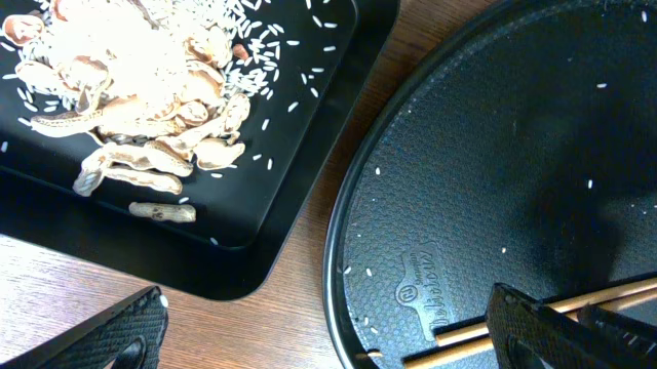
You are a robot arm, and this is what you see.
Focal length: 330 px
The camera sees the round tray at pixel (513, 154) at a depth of 222 mm.
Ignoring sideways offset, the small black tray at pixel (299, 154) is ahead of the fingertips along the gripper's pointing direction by 120 mm.
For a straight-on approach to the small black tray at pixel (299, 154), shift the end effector 17 mm left and 0 mm up.
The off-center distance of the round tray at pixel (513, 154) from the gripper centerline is 125 mm right.
